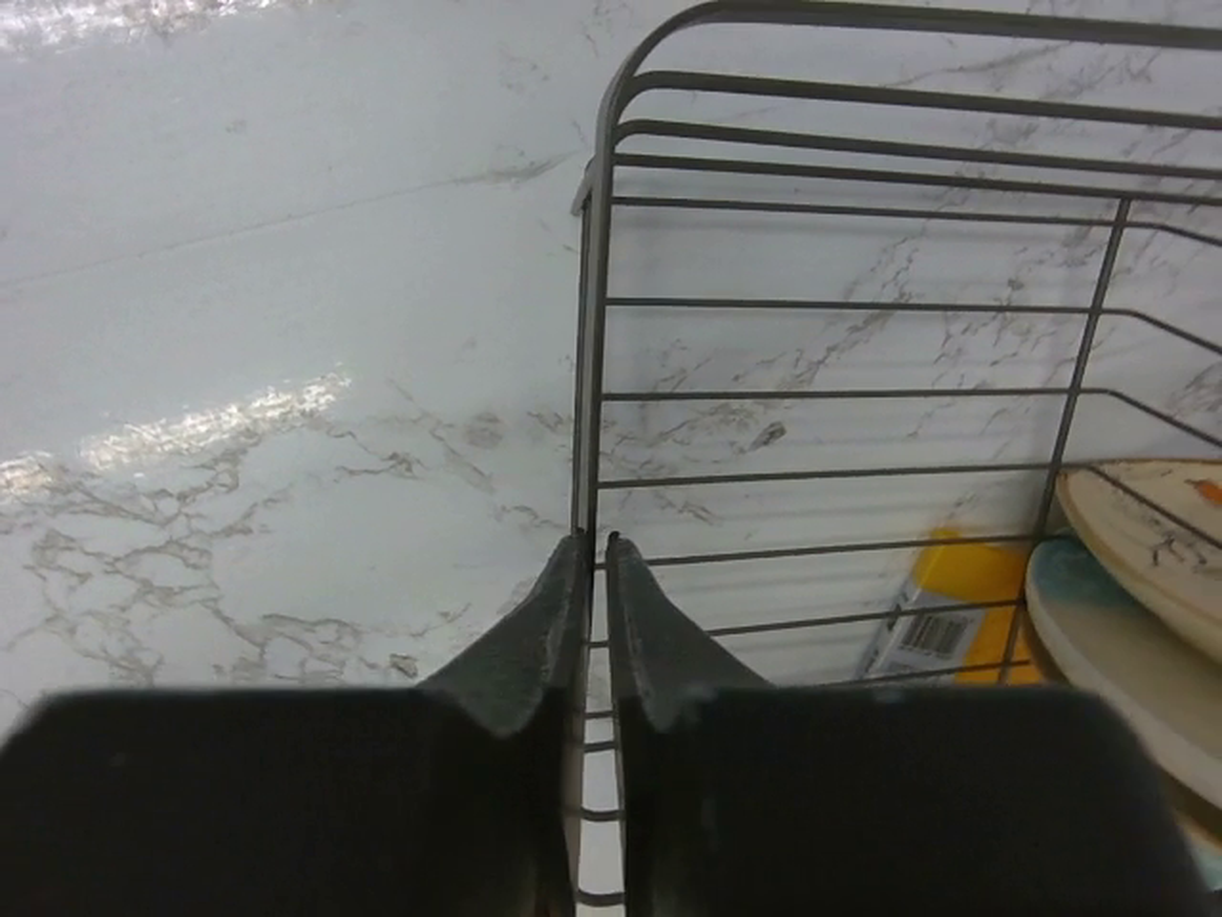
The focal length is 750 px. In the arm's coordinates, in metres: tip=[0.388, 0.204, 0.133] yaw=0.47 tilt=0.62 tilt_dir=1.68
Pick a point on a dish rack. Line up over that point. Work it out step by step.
Dish rack: at (1165, 195)
Where the gripper would land: (516, 424)
Gap right in the picture ≈ 0.255 m
Gap up in the picture ≈ 0.078 m
Picture right, in the arm's axes = (cos(yaw), sin(yaw)) = (cos(0.47), sin(0.47)) = (0.892, 0.453)
Picture up, in the arm's axes = (-sin(yaw), cos(yaw)) = (-0.453, 0.892)
Move = gap right × picture right + gap up × picture up = 0.255 × (0.892, 0.453) + 0.078 × (-0.453, 0.892) = (0.192, 0.185) m
New position = tip + move = (0.388, 0.204) + (0.192, 0.185) = (0.580, 0.389) m
Length of the move = √(0.192² + 0.185²) = 0.267 m
Lined up already (within 0.02 m)? 0.267 ≥ 0.02, so no
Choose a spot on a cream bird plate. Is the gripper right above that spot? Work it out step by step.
Cream bird plate: at (1156, 558)
Where the gripper would land: (516, 424)
Gap right in the picture ≈ 0.212 m
Gap up in the picture ≈ -0.045 m
Picture right, in the arm's axes = (cos(yaw), sin(yaw)) = (cos(0.47), sin(0.47)) = (0.892, 0.453)
Picture up, in the arm's axes = (-sin(yaw), cos(yaw)) = (-0.453, 0.892)
Move = gap right × picture right + gap up × picture up = 0.212 × (0.892, 0.453) + (-0.045) × (-0.453, 0.892) = (0.209, 0.056) m
New position = tip + move = (0.388, 0.204) + (0.209, 0.056) = (0.597, 0.260) m
Length of the move = √(0.209² + 0.056²) = 0.216 m
Lined up (within 0.02 m)? 0.216 ≥ 0.02, so no
